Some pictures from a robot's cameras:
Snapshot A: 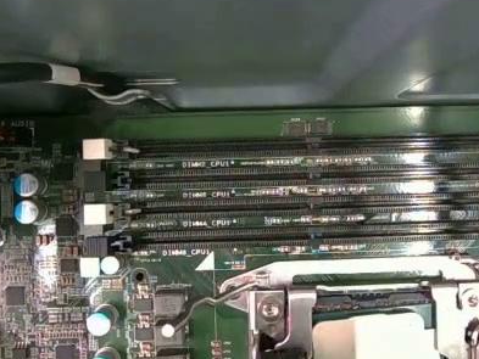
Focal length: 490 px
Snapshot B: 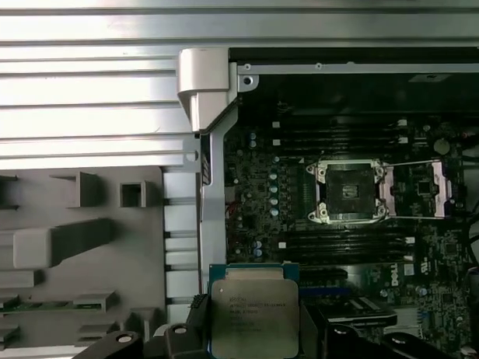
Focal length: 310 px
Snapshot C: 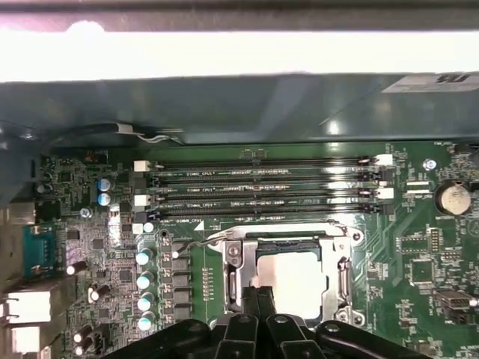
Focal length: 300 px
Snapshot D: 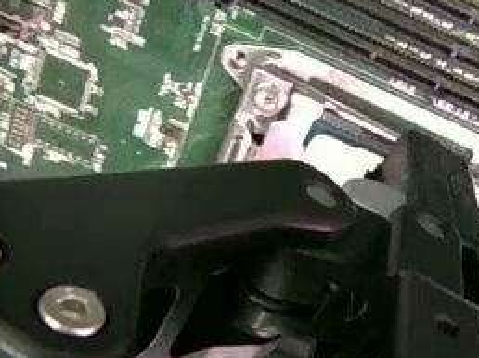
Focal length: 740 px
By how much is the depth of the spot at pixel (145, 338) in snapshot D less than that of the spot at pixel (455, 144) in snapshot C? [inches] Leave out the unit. 4.0
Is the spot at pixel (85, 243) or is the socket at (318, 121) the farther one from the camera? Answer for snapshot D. socket at (318, 121)
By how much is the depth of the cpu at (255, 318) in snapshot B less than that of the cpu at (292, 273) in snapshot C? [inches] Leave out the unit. 1.6
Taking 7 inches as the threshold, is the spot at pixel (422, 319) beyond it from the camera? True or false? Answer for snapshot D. false
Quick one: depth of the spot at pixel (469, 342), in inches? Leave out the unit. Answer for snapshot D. 3.5
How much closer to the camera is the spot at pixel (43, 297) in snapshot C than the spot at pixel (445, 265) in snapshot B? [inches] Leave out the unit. 8.0
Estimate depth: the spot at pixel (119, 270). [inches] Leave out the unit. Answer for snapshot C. 7.6
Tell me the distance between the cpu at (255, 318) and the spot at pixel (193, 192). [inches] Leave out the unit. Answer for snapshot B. 9.4
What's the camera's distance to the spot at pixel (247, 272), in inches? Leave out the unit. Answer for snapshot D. 4.4
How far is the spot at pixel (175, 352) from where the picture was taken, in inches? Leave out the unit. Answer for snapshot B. 3.7
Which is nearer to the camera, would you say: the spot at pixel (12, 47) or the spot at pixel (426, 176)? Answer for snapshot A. spot at pixel (12, 47)
